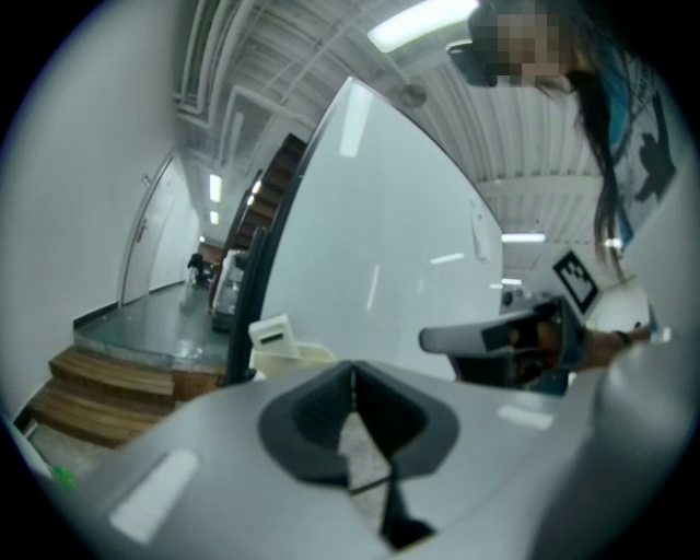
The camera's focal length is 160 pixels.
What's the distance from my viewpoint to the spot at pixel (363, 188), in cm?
approximately 34.3 cm

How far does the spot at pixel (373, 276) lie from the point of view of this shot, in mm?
approximately 351 mm

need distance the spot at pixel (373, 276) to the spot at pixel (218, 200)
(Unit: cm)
approximately 447.4 cm

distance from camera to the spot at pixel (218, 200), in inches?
approximately 117.4 in

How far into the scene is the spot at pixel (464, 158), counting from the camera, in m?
approximately 1.475 m

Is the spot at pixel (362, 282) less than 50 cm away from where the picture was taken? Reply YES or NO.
YES

